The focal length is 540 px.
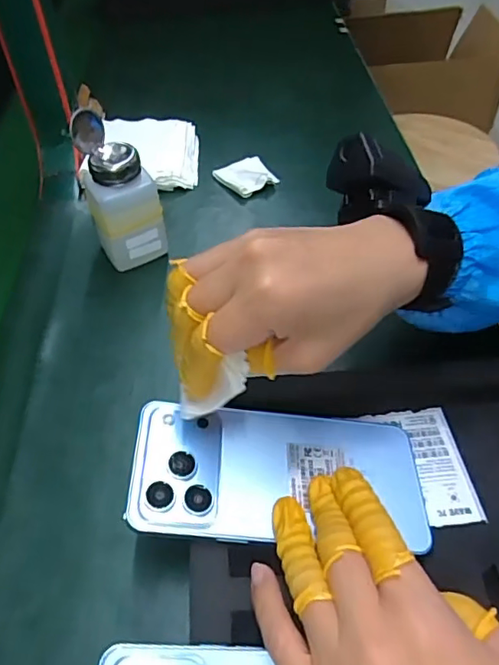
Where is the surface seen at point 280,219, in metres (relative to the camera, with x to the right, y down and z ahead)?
(0.029, -0.109, 0.511)

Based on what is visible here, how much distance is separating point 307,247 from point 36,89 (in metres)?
0.37

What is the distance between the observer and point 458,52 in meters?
1.20

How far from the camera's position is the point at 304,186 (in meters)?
0.53

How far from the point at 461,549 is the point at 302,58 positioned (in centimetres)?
66.2

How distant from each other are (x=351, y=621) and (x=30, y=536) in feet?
0.63

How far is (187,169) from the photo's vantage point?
0.55 metres

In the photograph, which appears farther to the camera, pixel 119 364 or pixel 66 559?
pixel 119 364

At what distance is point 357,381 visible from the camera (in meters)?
0.36

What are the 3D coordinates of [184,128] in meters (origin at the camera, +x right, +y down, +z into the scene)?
(-0.074, -0.230, 0.585)

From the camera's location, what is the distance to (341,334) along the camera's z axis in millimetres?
273

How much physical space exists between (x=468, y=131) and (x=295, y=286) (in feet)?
3.42

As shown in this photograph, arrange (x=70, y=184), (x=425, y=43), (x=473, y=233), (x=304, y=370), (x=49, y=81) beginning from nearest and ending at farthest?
(x=304, y=370)
(x=473, y=233)
(x=49, y=81)
(x=70, y=184)
(x=425, y=43)

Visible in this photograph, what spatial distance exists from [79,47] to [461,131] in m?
0.78

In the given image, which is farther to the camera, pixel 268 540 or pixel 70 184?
pixel 70 184

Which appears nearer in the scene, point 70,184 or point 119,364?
point 119,364

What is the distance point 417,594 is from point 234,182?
16.02 inches

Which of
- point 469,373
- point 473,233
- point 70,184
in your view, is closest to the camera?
point 473,233

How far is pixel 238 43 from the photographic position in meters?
0.82

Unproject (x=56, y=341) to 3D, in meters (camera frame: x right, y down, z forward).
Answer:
(-0.153, 0.006, 0.417)

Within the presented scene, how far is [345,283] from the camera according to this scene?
0.26 metres

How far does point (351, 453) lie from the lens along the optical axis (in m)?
0.33

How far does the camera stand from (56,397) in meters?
0.39
